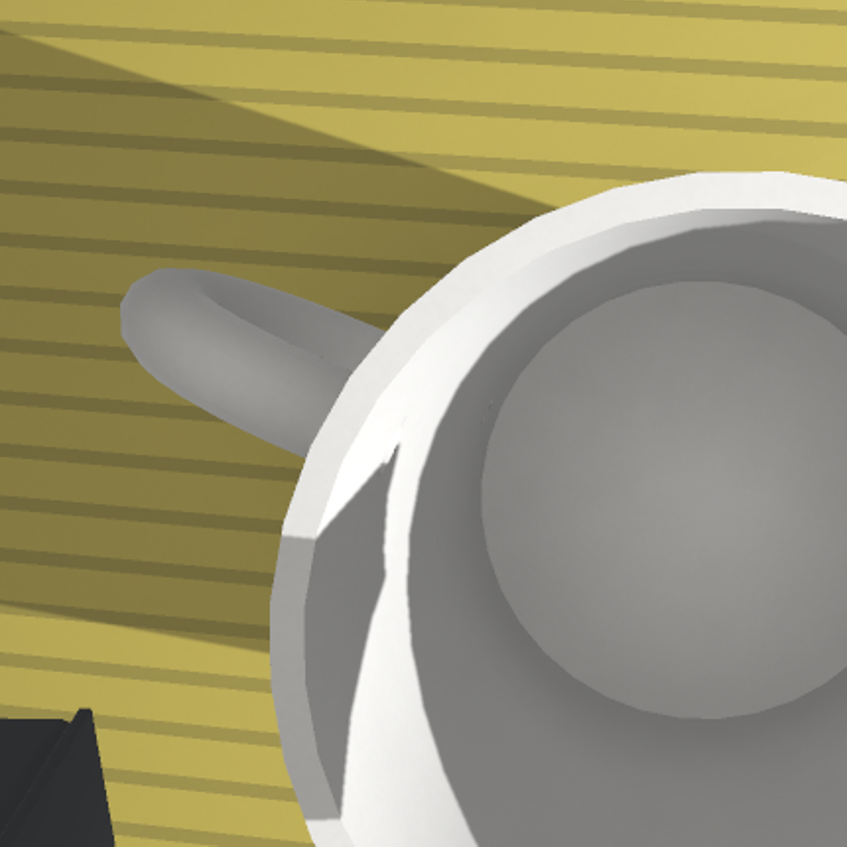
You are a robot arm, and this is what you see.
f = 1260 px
**You're trying to reach the mug. Move left or right?
A. left B. right**
B

**You're trying to reach the point at (828, 154). Move left or right?
A. right B. left**
A

**To point my fingers straight at the point at (828, 154), up or down in my image?
A. down B. up**
B

**Estimate how much forward motion is left before the fingertips draw even with the mug.
A. 161 millimeters B. 112 millimeters**
B

